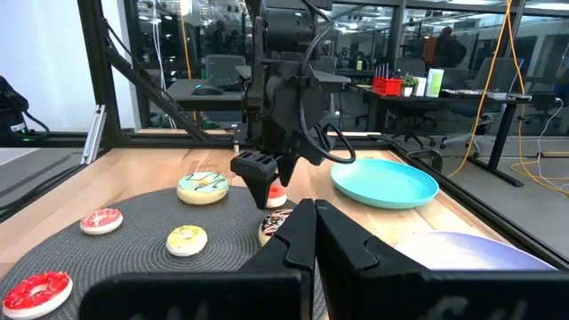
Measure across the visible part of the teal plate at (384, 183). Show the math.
Real span ≈ 19.4 cm
Opposite edges: (332, 177), (438, 190)
Apparent span = √((438 − 332)² + (190 − 177)²) = 107 px
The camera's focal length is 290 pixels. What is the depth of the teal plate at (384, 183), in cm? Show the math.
Distance from the camera = focal length × real span / apparent span = 290 × 19.4 / 107 = 52.6 cm
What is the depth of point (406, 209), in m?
0.495
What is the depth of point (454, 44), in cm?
328.7
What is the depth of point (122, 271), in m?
0.332
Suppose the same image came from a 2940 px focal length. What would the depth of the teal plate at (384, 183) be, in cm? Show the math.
Distance from the camera = focal length × real span / apparent span = 2940 × 19.4 / 107 = 533.0 cm
